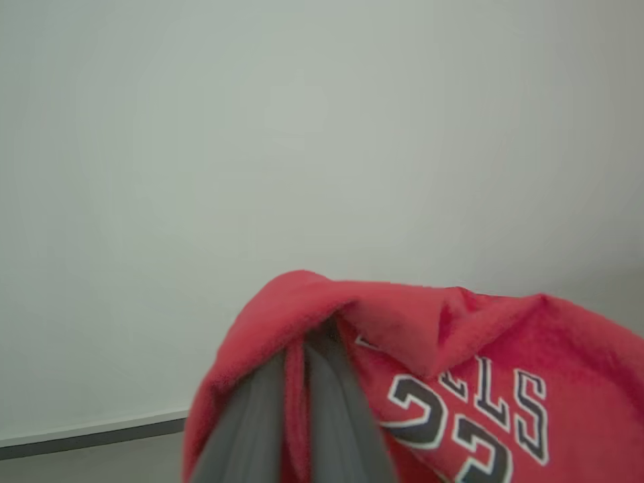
- At what distance from the camera does the point at (414, 159) appear in cm? Round it.
- The distance between the lens and the point at (414, 159) is 70 centimetres.
- quick check: the point at (3, 163) or the point at (118, 344) closer to cam?
- Between the point at (3, 163) and the point at (118, 344), the one closer to the camera is the point at (3, 163).
- How far does the camera sit from the point at (170, 308) in cm? Round it.
- The point at (170, 308) lies at roughly 68 centimetres from the camera.
- So how far is the point at (118, 243) from the point at (282, 137) in cm? Round it.
- The direct distance between the point at (118, 243) and the point at (282, 137) works out to 39 centimetres.
